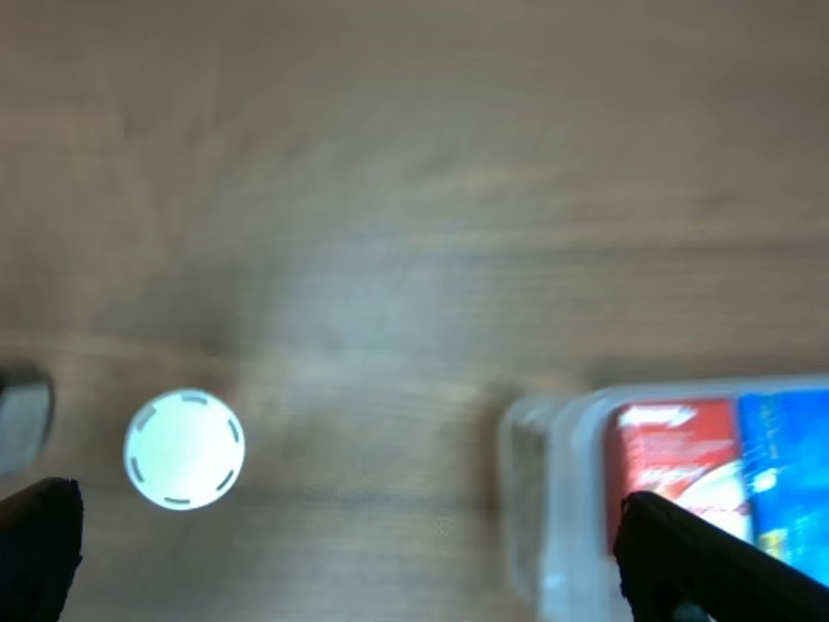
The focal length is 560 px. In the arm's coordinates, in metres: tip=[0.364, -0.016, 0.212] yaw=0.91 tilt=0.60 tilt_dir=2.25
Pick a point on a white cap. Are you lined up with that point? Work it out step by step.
White cap: pixel (185, 439)
Spot straight below the gripper: (284, 423)
Gap right in the picture ≈ -0.036 m
Gap up in the picture ≈ 0.005 m, ignoring height (the point only appears below the landing spot because of the viewpoint)
Picture right, in the arm's axes = (cos(yaw), sin(yaw)) = (cos(0.91), sin(0.91)) = (0.614, 0.790)
Picture up, in the arm's axes = (-sin(yaw), cos(yaw)) = (-0.790, 0.614)
Move = gap right · picture right + gap up · picture up = -0.036 · (0.614, 0.790) + 0.005 · (-0.790, 0.614) = (-0.026, -0.025) m
Goal = tip + move = (0.364, -0.016) + (-0.026, -0.025) = (0.338, -0.041) m
Length of the move = √((-0.026)² + (-0.025)²) = 0.036 m
Lined up (within 0.02 m)? 0.036 ≥ 0.02, so no
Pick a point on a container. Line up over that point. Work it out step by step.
Container: pixel (555, 424)
Spot straight below the gripper: (284, 423)
Gap right in the picture ≈ 0.159 m
Gap up in the picture ≈ -0.001 m
Picture right, in the arm's axes = (cos(yaw), sin(yaw)) = (cos(0.91), sin(0.91)) = (0.614, 0.790)
Picture up, in the arm's axes = (-sin(yaw), cos(yaw)) = (-0.790, 0.614)
Move = gap right · picture right + gap up · picture up = 0.159 · (0.614, 0.790) + (-0.001) · (-0.790, 0.614) = (0.098, 0.125) m
Goal = tip + move = (0.364, -0.016) + (0.098, 0.125) = (0.462, 0.109) m
Length of the move = √(0.098² + 0.125²) = 0.159 m
Lined up before the move (within 0.02 m)? 0.159 ≥ 0.02, so no
